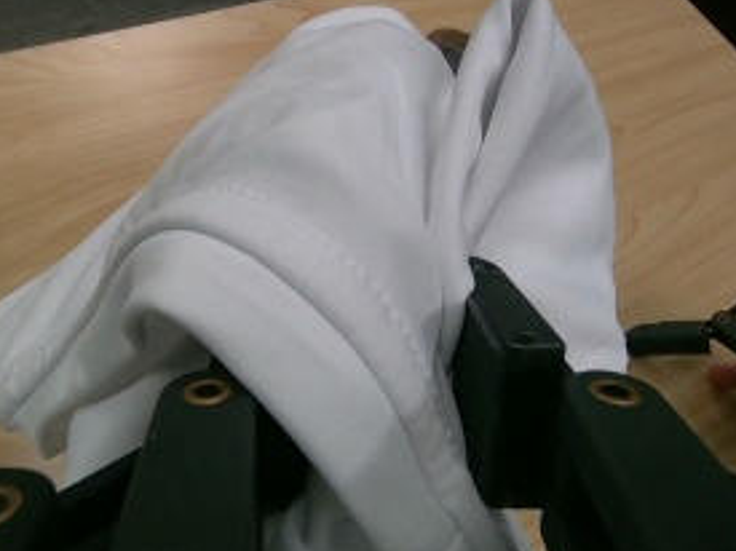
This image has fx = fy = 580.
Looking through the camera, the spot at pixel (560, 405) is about 7.6 centimeters away.
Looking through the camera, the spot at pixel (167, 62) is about 35.1 centimeters away.
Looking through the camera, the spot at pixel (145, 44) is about 35.4 centimeters away.
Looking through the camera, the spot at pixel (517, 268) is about 11.8 centimeters away.
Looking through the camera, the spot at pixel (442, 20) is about 43.2 centimeters away.
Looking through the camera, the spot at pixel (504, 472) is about 8.1 centimeters away.
